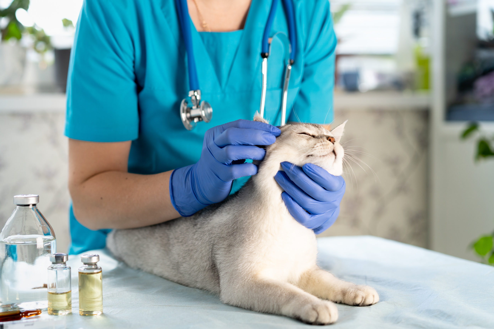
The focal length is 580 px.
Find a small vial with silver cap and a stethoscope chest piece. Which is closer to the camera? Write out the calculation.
Small vial with silver cap: pixel (90, 286), depth ≈ 67.2 cm
Stethoscope chest piece: pixel (195, 110), depth ≈ 83.5 cm
Comparison: 67.2 < 83.5
Closer to the camera: small vial with silver cap
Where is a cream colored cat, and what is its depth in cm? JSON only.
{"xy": [253, 241], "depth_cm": 72.5}
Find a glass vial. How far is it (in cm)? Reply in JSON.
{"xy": [59, 286], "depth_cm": 68.0}
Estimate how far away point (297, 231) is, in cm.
74.5
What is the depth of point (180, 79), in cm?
91.2
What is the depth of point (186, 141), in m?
0.919
